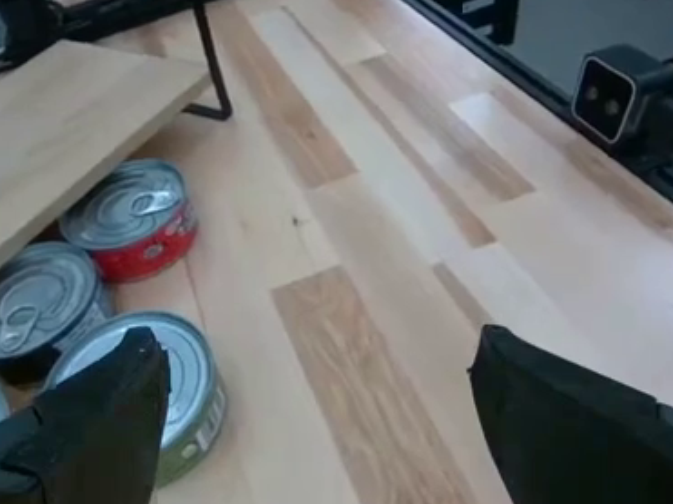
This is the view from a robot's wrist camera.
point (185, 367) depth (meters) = 0.282
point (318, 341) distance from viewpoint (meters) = 0.320
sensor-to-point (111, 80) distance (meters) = 0.464
